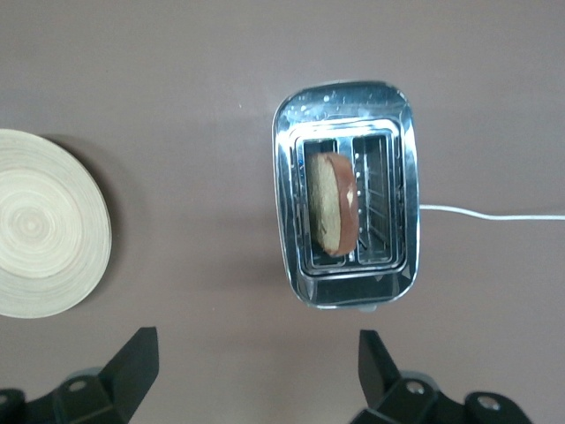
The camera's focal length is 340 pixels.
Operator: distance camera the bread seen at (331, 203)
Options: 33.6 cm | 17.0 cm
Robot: 33.6 cm
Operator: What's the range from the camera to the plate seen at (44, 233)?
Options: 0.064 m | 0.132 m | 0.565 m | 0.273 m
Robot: 0.565 m
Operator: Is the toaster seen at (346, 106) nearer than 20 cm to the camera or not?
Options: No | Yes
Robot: No
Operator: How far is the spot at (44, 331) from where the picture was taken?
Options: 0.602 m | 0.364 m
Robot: 0.602 m
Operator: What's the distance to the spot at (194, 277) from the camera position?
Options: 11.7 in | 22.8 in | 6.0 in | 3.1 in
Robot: 22.8 in
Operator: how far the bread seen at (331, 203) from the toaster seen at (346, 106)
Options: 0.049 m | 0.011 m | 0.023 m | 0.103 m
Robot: 0.103 m
